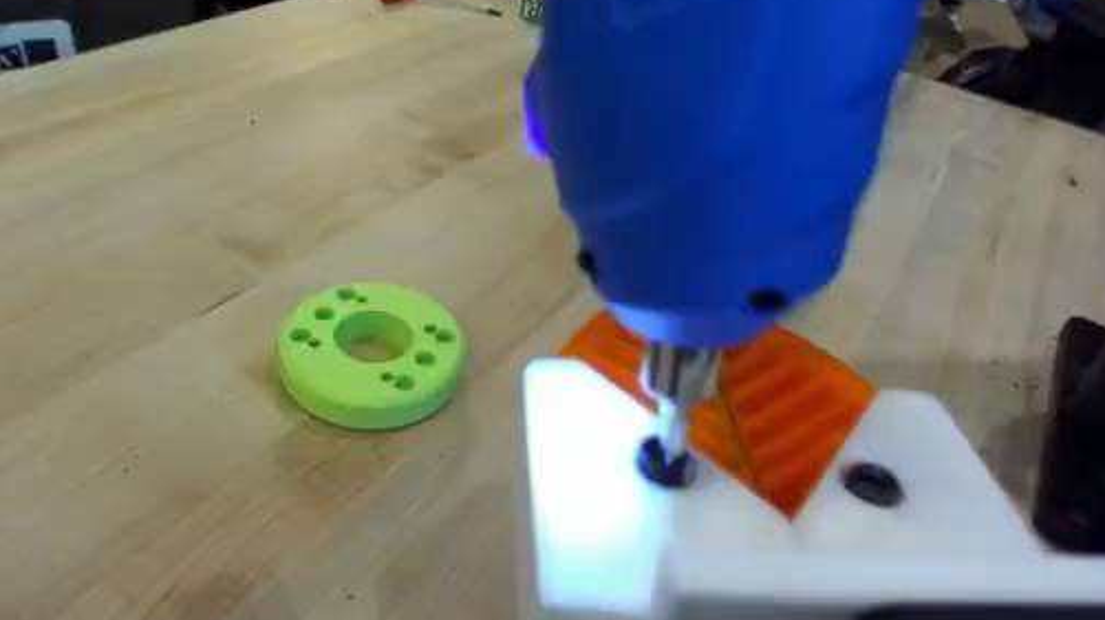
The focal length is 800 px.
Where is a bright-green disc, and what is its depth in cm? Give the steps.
Location: (371, 345)
Opposite edges: (279, 356), (464, 356)
Size in pixels = 464 - 279 = 185 px
True size ≈ 8.6 cm
Depth = focal length * true size / size in pixels = 800 * 8.6 / 185 = 37.2 cm
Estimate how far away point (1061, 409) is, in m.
0.425
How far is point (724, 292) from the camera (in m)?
0.098
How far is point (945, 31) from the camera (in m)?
1.459
